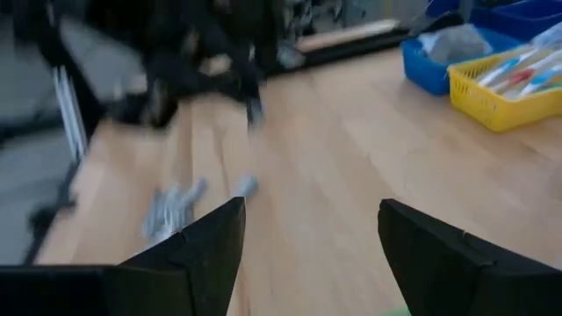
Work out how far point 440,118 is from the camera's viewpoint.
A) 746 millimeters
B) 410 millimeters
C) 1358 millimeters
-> B) 410 millimeters
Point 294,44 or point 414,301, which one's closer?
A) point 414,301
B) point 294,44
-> A) point 414,301
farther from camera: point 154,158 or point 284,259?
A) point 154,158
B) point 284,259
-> A) point 154,158
